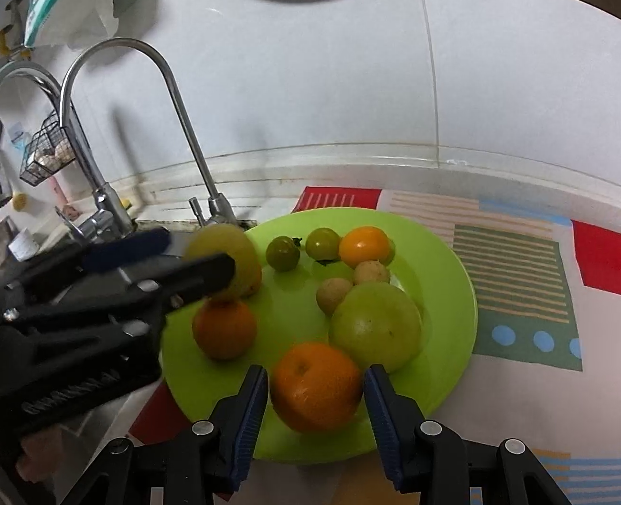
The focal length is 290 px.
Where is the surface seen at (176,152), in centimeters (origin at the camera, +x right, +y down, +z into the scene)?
(-21.2, -16.6, 42.0)

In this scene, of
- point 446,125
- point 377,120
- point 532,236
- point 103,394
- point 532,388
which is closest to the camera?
point 103,394

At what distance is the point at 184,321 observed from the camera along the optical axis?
203 millimetres

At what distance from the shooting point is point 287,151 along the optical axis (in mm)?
347

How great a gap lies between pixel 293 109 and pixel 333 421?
12.20 inches

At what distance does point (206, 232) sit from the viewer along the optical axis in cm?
17.4

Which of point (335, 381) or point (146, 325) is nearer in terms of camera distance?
point (146, 325)

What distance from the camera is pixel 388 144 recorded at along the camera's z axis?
0.954 ft

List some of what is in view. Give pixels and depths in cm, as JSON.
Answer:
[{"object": "green apple", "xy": [376, 325], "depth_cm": 13.3}, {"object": "yellow-green fruit", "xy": [245, 255], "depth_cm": 17.7}, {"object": "lime-green plate", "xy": [448, 270], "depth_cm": 18.9}, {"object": "orange", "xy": [316, 387], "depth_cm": 10.0}, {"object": "tall curved faucet", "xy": [187, 121], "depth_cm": 25.3}, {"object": "colourful mat", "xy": [550, 298], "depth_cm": 16.7}]

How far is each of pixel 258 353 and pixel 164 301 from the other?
0.319 feet

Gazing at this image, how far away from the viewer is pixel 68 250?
12.4 cm

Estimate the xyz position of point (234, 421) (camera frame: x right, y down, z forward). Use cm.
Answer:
(-2.2, 4.7, 7.2)

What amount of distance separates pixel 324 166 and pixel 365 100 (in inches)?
3.55

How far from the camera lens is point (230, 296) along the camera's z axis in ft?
0.58

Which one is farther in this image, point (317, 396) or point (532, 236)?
point (532, 236)

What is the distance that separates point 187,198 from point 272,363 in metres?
0.36

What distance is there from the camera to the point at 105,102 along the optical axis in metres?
0.40

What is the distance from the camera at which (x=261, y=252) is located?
26.0cm
